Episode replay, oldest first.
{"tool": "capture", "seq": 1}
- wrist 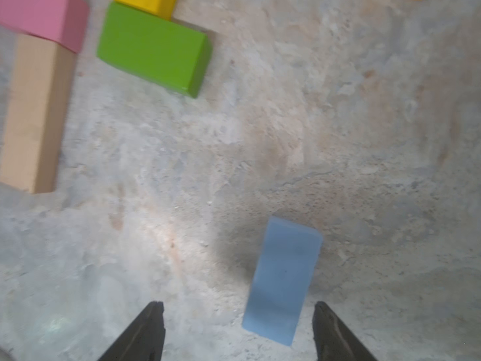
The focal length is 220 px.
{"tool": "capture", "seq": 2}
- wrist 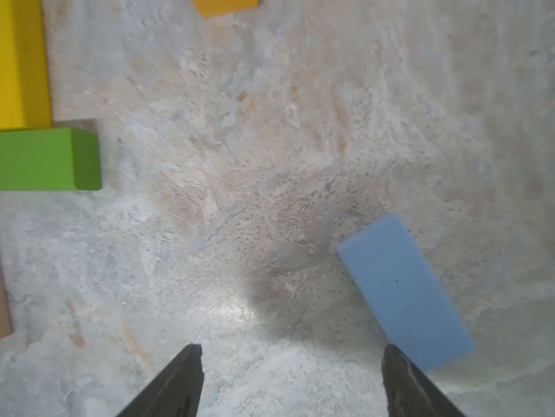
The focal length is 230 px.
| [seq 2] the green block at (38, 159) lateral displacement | Left: 13.5 centimeters. |
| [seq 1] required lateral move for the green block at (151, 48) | Left. |
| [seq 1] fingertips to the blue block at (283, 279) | 3.2 centimeters. |
